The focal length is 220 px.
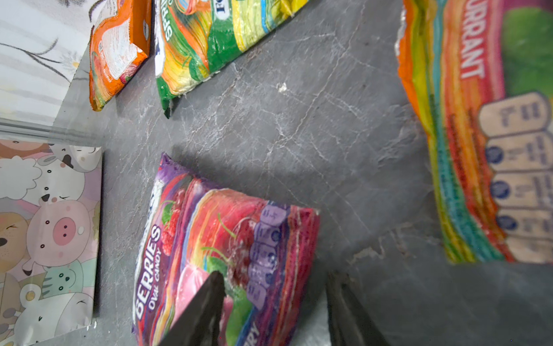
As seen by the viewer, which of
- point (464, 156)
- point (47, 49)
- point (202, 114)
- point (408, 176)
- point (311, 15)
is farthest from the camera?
point (47, 49)

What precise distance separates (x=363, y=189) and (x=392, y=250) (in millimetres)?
24

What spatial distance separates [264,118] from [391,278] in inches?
3.83

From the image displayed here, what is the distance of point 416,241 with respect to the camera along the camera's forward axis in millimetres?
86

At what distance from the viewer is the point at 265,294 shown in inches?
3.65

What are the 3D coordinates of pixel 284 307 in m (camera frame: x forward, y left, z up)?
(0.092, -0.003, -0.049)

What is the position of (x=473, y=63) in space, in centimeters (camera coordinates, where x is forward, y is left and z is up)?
(5.9, -5.3, 2.7)

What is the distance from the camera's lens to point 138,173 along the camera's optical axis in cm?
24.2

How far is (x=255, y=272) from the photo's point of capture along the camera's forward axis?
3.74 inches

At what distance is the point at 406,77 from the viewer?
2.99 inches

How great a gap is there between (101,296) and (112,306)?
0.036 meters

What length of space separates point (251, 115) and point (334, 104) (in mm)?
56

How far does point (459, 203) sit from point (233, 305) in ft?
0.288

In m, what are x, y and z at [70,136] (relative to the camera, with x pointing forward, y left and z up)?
(0.477, 0.448, 0.075)

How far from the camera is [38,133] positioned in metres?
0.684

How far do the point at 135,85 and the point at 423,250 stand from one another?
322mm

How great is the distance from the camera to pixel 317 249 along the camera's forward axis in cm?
11.0

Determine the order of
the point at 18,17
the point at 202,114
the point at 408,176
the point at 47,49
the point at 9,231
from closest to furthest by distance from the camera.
the point at 408,176
the point at 202,114
the point at 9,231
the point at 18,17
the point at 47,49

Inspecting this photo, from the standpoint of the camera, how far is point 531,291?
6.9 cm

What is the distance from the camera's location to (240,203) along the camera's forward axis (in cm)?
10.9

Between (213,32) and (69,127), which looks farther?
(69,127)

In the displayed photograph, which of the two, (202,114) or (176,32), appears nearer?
(176,32)

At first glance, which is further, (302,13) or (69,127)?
(69,127)
